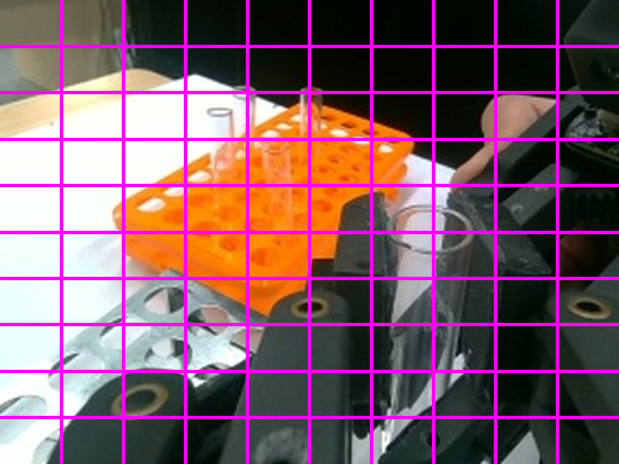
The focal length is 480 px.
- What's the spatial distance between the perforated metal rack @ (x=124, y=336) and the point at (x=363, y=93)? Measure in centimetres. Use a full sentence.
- distance from the perforated metal rack @ (x=124, y=336) to the point at (x=363, y=93) is roughly 105.8 centimeters
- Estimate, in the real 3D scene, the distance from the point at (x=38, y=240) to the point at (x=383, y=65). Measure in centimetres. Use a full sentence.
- Between the point at (x=38, y=240) and the point at (x=383, y=65), the distance is 92.0 centimeters.
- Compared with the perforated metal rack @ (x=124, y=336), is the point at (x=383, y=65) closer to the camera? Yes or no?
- No
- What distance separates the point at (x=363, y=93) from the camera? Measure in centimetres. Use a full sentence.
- The image puts the point at (x=363, y=93) at a depth of 117.6 centimeters.
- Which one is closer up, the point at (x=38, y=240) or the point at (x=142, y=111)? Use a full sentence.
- Of the point at (x=142, y=111) and the point at (x=38, y=240), the one nearer the lens is the point at (x=38, y=240).
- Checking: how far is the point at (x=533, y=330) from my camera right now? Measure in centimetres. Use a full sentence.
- The point at (x=533, y=330) lies at roughly 7.6 centimeters from the camera.
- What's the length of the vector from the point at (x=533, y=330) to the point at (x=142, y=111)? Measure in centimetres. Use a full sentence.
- The segment joining the point at (x=533, y=330) and the point at (x=142, y=111) has a length of 52.9 centimeters.
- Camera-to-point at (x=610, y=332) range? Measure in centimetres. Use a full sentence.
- Seen from the camera, the point at (x=610, y=332) lies at a depth of 6.3 centimeters.
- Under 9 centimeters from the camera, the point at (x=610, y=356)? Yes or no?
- Yes
